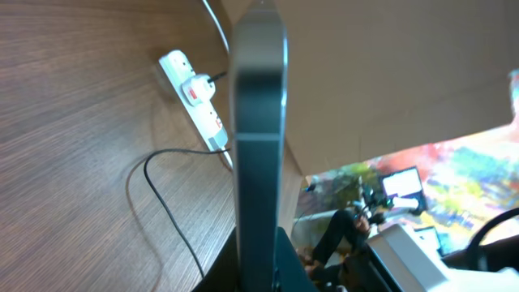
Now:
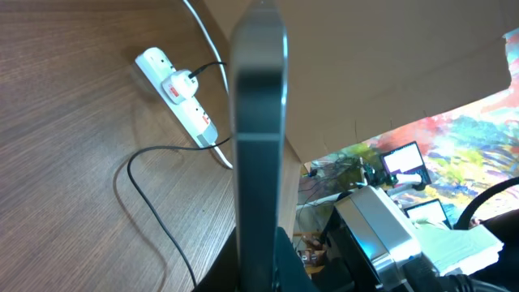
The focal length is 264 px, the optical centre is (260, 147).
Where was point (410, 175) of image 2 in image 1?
[408, 200]
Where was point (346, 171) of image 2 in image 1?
[344, 189]
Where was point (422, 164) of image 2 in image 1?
[421, 190]
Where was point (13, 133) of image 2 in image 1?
[46, 117]
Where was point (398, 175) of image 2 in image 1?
[395, 199]
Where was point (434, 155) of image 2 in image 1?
[433, 182]
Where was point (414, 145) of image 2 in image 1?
[414, 170]
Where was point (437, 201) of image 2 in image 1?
[433, 228]
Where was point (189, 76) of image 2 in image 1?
[208, 81]
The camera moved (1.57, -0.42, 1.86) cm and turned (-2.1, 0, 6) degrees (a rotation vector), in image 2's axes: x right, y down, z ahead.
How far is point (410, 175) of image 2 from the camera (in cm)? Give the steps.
Same point in image 1: (408, 200)
Lens distortion: small
With the camera's turn undone = (408, 200) rotated by (2.1, 0, -6) degrees = (411, 174)
Parallax in x = 411 - 410 = 1 px, too small to triangulate
Depth ≈ 234.5 cm
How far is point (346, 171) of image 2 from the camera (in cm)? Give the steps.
Same point in image 1: (344, 189)
Lens distortion: small
With the camera's turn undone = (344, 189) rotated by (2.1, 0, -6) degrees = (347, 170)
Parallax in x = 347 - 346 = 1 px, too small to triangulate
Depth ≈ 234.4 cm
